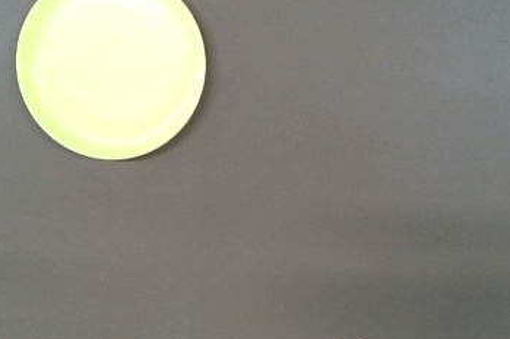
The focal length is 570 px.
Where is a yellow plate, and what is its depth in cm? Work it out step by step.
Pixel: (111, 47)
Opposite edges: (16, 62), (205, 62)
Apparent span = 205 - 16 = 189 px
True span: about 18.6 cm
Distance = focal length * true span / apparent span = 570 * 18.6 / 189 = 56.1 cm
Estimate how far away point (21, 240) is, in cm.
58.5
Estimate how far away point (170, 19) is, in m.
0.551
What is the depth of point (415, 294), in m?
0.570
